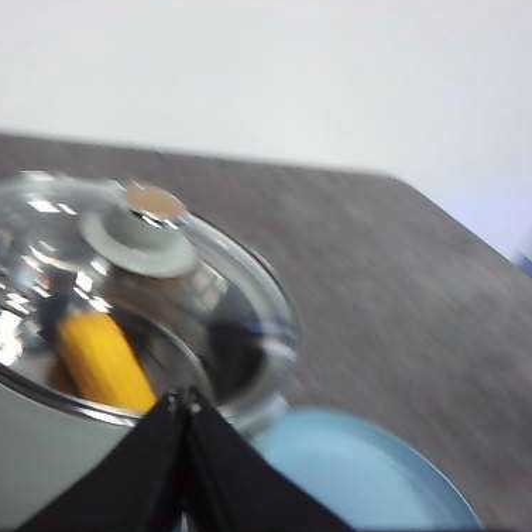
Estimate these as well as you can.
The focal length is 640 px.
steamer (x, y) ... (52, 363)
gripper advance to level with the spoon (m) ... no spoon in view
yellow-orange corn in frame ... yes
